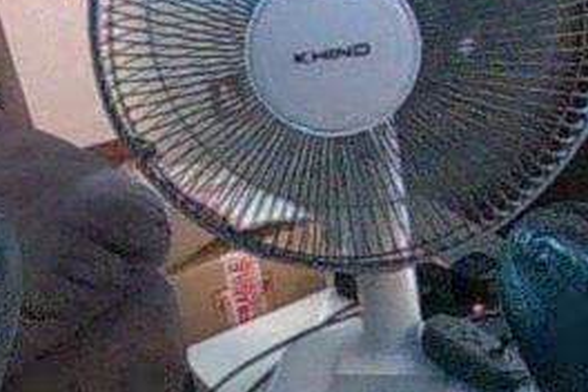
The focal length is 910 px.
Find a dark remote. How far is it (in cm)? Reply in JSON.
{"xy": [459, 346], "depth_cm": 76.9}
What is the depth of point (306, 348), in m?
0.88
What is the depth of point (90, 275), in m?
0.84
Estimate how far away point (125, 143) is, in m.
0.65
